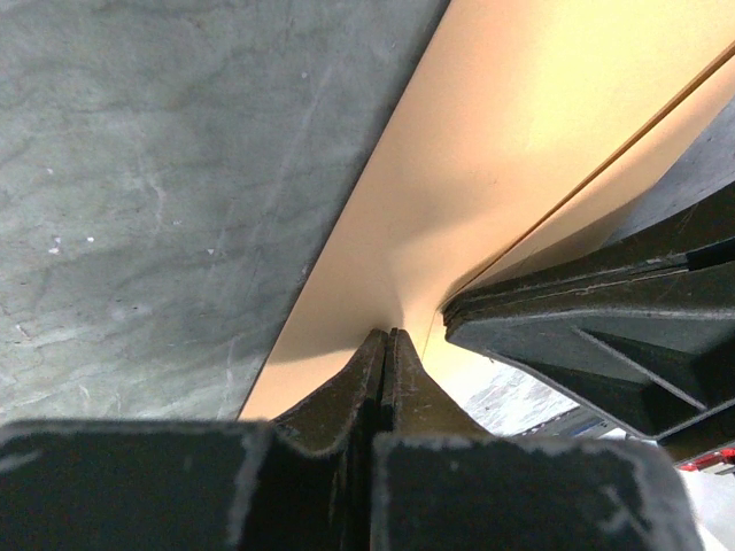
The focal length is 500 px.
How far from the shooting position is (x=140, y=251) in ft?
0.31

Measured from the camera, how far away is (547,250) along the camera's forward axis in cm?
15.8

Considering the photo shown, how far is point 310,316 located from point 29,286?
5.9 centimetres

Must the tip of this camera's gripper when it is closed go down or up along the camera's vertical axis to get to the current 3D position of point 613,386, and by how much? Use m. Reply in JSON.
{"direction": "down", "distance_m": 0.018}

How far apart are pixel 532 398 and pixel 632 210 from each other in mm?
151

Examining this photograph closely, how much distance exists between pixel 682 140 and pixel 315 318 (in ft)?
0.41

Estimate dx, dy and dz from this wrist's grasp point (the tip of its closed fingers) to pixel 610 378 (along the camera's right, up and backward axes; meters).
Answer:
(0.073, -0.015, -0.007)

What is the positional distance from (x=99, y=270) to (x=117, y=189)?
0.059 feet

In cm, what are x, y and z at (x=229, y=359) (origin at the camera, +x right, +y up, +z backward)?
(-3.5, -2.1, -12.9)

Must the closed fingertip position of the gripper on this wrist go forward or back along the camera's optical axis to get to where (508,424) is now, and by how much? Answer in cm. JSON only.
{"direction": "forward", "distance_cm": 15.1}

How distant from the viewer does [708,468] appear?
0.497 feet

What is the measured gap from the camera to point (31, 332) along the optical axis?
0.317 ft

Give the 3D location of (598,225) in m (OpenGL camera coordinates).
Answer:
(0.078, 0.017, -0.161)

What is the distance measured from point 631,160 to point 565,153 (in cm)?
3.1

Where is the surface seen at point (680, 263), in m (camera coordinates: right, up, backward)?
(0.086, 0.003, -0.128)

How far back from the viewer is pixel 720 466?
0.15 m

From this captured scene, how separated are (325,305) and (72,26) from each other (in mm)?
79

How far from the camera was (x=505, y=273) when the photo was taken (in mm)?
157

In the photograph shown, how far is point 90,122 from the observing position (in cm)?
7.4

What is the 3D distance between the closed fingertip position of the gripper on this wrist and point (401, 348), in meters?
0.03

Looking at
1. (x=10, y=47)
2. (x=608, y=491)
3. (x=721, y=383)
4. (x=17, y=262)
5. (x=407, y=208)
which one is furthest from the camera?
(x=721, y=383)

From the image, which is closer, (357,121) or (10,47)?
(10,47)

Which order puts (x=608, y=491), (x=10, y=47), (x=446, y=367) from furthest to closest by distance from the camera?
1. (x=446, y=367)
2. (x=10, y=47)
3. (x=608, y=491)

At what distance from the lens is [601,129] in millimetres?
124

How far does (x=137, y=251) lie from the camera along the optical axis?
0.09m

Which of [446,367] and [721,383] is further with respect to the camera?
[446,367]

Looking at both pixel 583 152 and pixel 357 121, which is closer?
pixel 357 121
